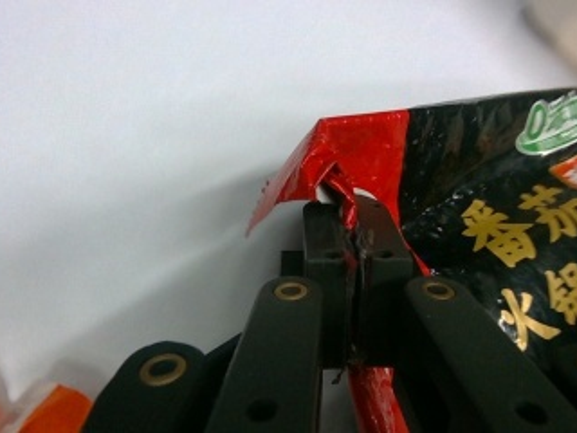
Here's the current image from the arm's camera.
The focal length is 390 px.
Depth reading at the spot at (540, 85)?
Around 7.4 in

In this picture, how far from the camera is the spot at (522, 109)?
Around 4.6 in

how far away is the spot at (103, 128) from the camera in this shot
Around 5.5 in

